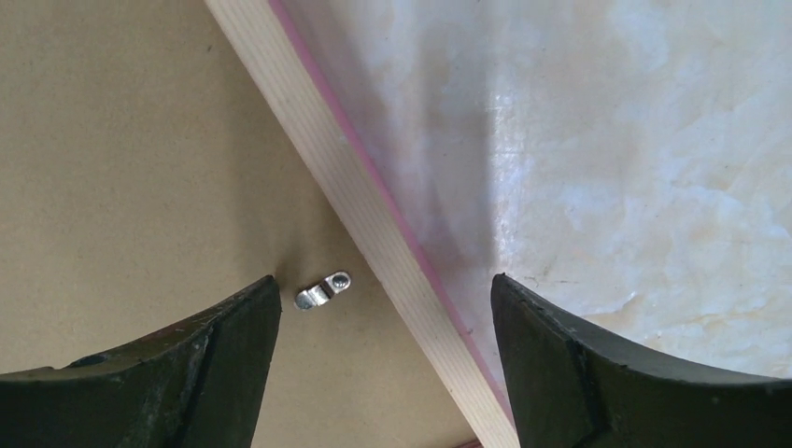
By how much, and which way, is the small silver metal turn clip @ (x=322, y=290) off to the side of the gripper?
left: 2.5 cm
